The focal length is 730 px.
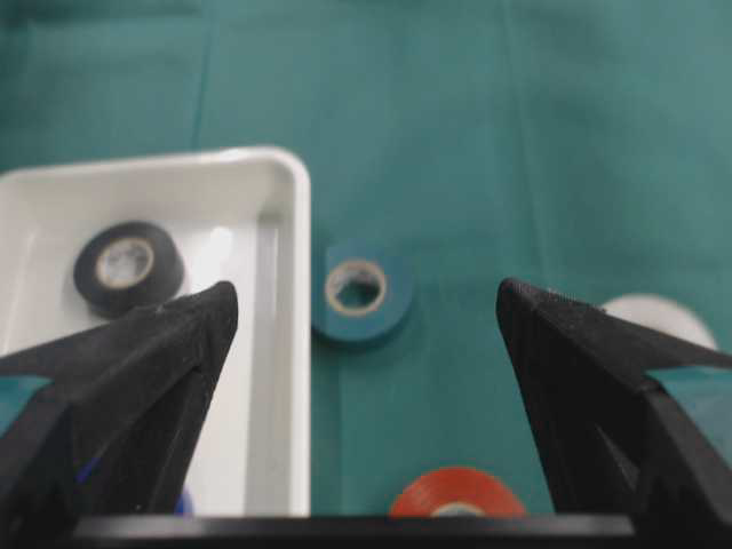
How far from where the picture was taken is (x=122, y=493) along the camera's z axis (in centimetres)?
12.6

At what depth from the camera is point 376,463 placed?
40.8cm

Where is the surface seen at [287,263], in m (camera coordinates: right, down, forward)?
(-0.043, -0.004, 0.459)

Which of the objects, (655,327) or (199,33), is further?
(199,33)

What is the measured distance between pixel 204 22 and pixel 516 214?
317mm

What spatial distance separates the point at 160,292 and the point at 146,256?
0.087 feet

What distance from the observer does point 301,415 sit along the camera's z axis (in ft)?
1.263

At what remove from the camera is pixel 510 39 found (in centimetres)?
57.1

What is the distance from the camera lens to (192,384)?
0.472 feet

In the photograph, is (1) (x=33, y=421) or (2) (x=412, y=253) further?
(2) (x=412, y=253)

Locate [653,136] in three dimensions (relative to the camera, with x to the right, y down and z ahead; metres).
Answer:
(0.210, -0.094, 0.511)

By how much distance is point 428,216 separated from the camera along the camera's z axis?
19.36 inches

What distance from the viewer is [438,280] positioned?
466 mm

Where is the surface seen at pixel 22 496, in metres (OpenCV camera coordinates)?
(-0.041, 0.028, 0.089)

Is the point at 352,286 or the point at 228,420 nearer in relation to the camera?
the point at 228,420

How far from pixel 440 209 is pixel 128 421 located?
0.398 m

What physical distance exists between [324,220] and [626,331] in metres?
0.386

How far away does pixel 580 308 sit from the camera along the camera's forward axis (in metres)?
0.135

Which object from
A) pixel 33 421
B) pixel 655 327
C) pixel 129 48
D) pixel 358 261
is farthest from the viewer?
pixel 129 48

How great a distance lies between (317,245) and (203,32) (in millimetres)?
239

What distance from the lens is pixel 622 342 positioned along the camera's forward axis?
114 mm

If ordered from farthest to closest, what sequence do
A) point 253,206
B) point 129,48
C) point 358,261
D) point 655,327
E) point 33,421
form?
point 129,48
point 253,206
point 358,261
point 655,327
point 33,421

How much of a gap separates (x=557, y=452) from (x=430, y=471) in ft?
0.936
